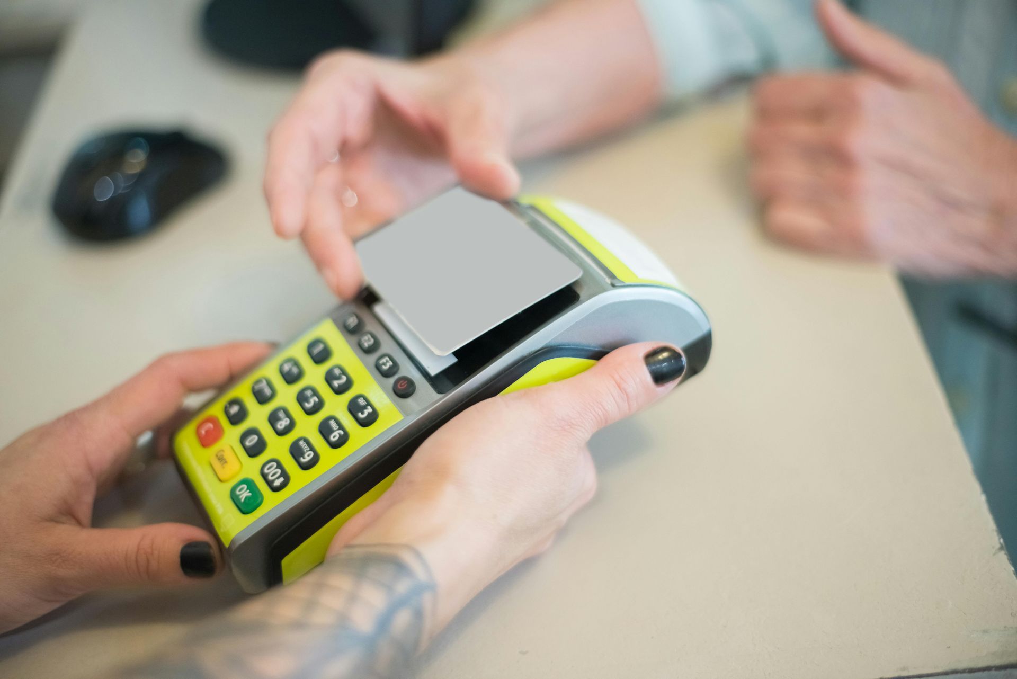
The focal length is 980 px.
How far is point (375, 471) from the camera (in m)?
0.33
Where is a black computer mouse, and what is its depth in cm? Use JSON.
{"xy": [132, 181], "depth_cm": 48.3}
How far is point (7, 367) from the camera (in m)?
0.43
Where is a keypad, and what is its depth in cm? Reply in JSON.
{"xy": [294, 419], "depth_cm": 35.2}
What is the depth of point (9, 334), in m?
0.44
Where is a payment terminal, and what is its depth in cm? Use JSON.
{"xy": [417, 363], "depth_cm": 34.6}
